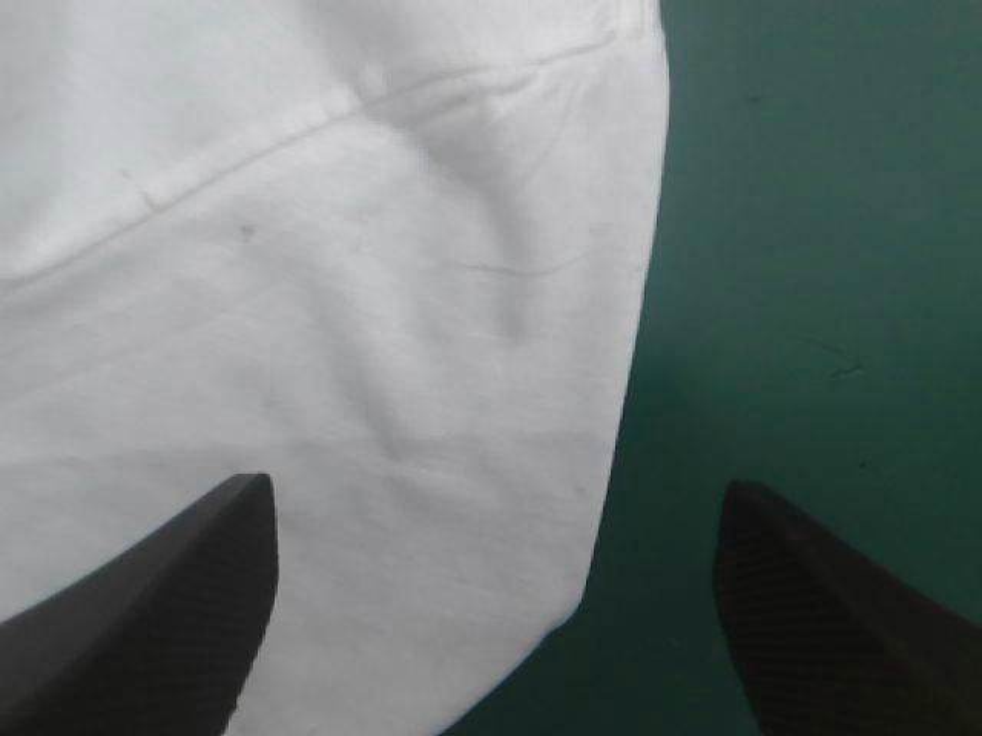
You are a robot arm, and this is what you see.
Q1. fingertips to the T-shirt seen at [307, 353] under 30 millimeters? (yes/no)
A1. no

